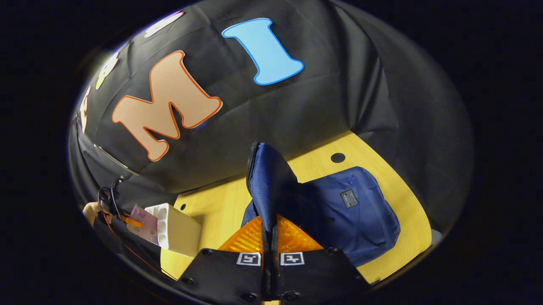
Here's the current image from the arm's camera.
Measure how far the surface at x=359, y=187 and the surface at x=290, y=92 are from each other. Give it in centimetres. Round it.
It's about 37 centimetres.
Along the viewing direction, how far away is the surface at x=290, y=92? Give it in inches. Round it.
15 inches.
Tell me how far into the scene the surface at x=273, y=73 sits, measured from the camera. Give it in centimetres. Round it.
Its depth is about 34 centimetres.
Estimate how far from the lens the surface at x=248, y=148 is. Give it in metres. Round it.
Roughly 0.49 metres.
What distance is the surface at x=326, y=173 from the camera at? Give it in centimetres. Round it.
It's roughly 44 centimetres from the lens.
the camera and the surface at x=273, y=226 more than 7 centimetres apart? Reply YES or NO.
YES
